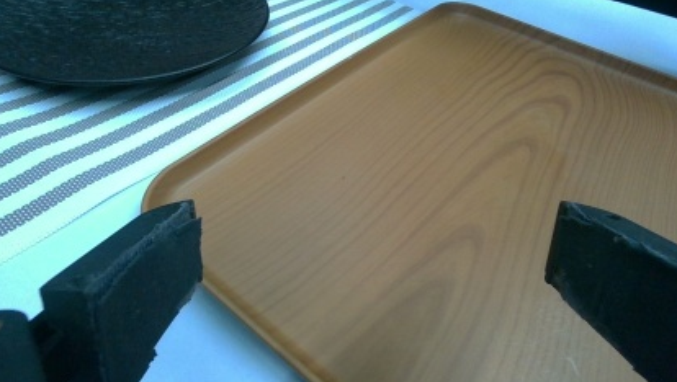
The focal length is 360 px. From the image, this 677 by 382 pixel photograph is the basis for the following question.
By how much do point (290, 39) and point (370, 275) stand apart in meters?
0.23

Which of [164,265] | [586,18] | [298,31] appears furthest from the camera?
[586,18]

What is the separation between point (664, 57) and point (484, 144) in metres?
0.28

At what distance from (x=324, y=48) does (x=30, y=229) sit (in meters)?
0.24

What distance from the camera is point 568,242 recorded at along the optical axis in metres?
0.08

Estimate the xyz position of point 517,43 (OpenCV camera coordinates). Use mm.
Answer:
(175, -144, 341)

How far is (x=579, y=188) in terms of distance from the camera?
0.22 m

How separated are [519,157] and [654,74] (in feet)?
0.64

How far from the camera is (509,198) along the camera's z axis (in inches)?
8.19

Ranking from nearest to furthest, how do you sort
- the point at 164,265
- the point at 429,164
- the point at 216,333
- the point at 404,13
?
the point at 164,265 → the point at 216,333 → the point at 429,164 → the point at 404,13

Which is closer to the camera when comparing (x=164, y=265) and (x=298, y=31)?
(x=164, y=265)

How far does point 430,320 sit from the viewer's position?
156mm

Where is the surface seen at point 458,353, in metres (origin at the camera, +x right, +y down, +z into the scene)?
(0.050, 0.068, 0.148)

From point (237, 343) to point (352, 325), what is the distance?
0.05 meters

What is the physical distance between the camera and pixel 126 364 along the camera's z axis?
0.06 metres

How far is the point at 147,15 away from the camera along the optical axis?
0.996 feet

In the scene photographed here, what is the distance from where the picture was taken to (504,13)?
38.9 centimetres

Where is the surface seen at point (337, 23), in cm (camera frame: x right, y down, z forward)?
(-0.1, -16.3, 34.4)

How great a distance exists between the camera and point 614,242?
0.07 m

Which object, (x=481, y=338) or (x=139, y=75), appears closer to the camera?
(x=481, y=338)

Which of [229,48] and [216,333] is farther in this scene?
[229,48]

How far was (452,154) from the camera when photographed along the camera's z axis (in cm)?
22.8

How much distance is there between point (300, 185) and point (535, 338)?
5.35 inches
